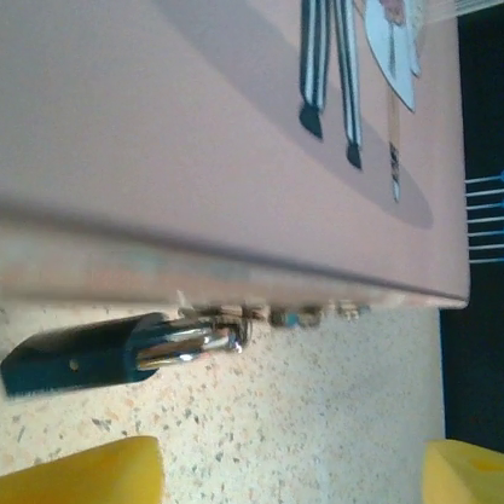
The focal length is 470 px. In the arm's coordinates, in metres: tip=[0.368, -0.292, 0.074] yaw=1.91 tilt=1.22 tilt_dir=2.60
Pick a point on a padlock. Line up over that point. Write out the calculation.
Padlock: at (80, 352)
Where the gripper would land: (71, 439)
Error right in the picture ≈ -0.030 m
Error up in the picture ≈ 0.021 m
Picture right, in the arm's axes = (cos(yaw), sin(yaw)) = (cos(1.91), sin(1.91)) = (-0.333, 0.943)
Picture up, in the arm's axes = (-sin(yaw), cos(yaw)) = (-0.943, -0.333)
Move = error right · picture right + error up · picture up = -0.030 · (-0.333, 0.943) + 0.021 · (-0.943, -0.333) = (-0.010, -0.035) m
Target = tip + move = (0.368, -0.292) + (-0.010, -0.035) = (0.358, -0.327) m
Distance to move = √((-0.010)² + (-0.035)²) = 0.036 m
Lined up to begin with (within 0.02 m)? 0.036 ≥ 0.02, so no
